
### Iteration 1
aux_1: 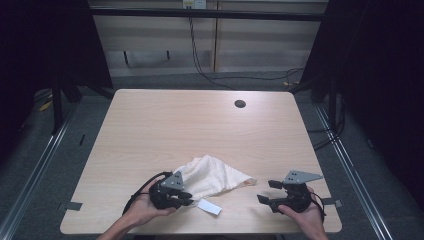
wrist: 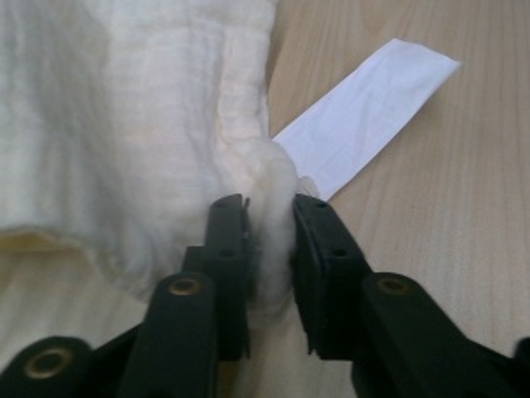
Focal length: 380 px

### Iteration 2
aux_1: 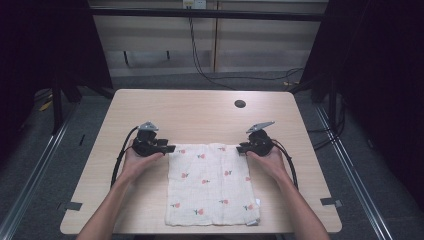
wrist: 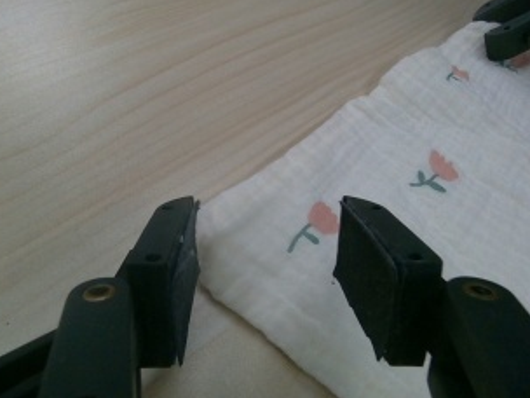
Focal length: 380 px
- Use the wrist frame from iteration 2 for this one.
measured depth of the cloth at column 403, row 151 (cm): 19.2
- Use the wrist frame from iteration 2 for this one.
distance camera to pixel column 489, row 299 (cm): 6.8
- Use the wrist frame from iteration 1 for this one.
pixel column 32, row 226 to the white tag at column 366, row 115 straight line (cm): 11.6
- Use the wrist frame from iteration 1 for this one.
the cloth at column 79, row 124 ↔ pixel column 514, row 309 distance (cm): 14.1
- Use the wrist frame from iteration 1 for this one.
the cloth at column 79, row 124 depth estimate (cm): 9.2
